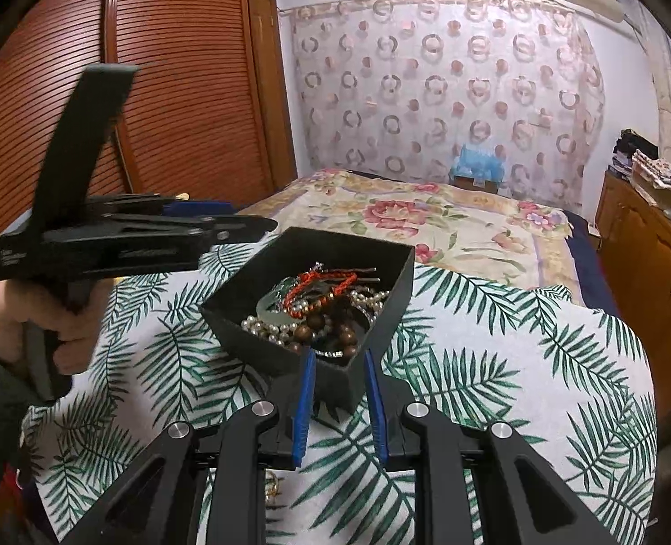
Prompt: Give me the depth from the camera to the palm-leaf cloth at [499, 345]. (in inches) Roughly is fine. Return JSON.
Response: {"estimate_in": 8}

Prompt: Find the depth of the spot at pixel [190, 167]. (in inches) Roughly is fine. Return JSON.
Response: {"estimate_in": 37}

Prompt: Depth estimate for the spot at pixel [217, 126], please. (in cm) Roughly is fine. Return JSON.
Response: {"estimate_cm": 100}

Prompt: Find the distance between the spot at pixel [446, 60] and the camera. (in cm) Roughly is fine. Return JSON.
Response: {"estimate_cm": 134}

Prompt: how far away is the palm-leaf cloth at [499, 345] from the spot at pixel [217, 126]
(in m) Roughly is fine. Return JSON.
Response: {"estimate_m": 1.25}

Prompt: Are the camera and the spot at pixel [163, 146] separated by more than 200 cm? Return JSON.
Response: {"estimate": false}

